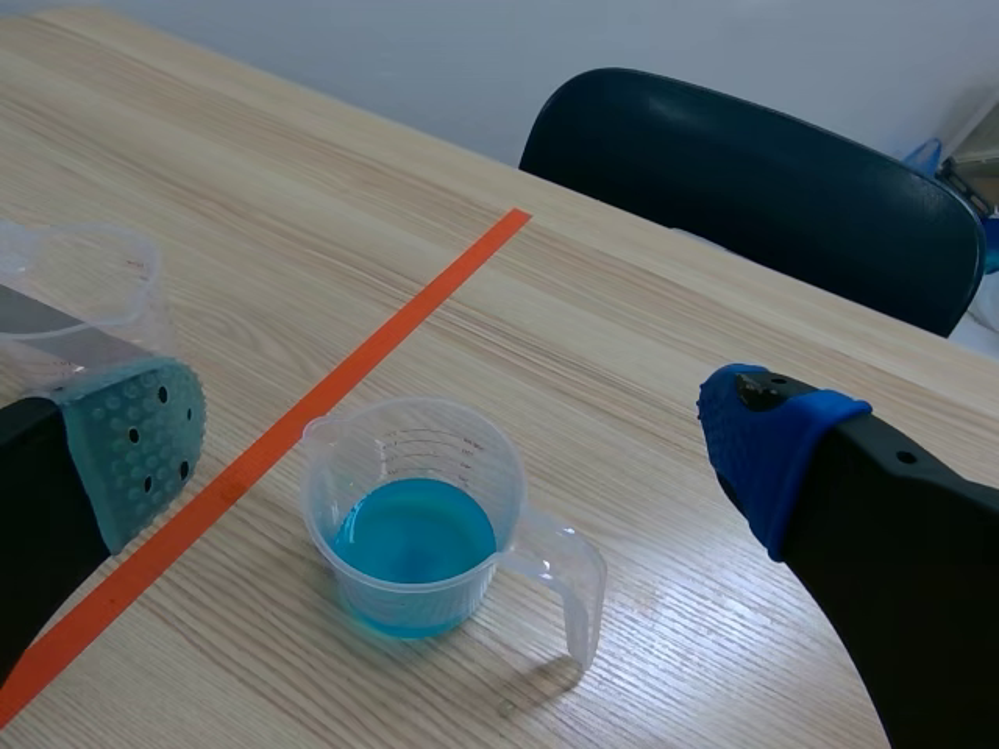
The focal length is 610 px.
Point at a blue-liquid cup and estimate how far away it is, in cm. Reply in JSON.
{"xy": [408, 437], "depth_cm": 29.4}
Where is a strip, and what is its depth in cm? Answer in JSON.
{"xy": [136, 573], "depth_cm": 29.9}
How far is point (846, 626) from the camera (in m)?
0.082
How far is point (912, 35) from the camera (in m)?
1.546
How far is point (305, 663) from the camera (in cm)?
28.2
